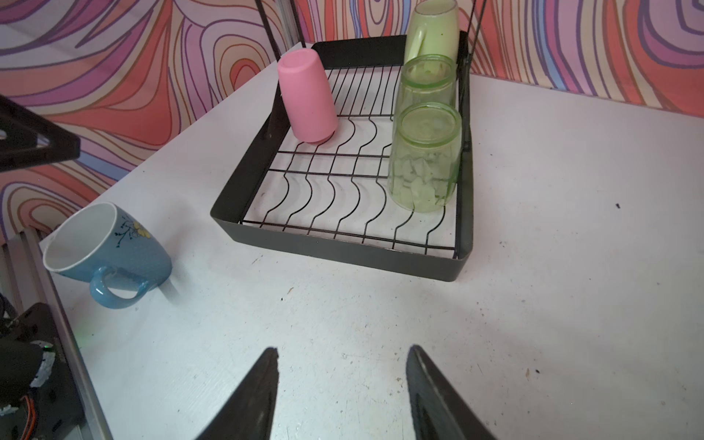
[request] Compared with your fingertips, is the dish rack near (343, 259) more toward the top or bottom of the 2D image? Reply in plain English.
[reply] The dish rack near (343, 259) is closer to the top edge than the fingertips.
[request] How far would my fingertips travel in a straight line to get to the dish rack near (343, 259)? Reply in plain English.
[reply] Distance from the fingertips to the dish rack near (343, 259): 7.2 inches.
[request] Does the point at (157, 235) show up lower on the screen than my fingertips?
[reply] No.
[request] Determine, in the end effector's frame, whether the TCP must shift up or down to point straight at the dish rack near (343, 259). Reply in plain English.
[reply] Move the gripper down.
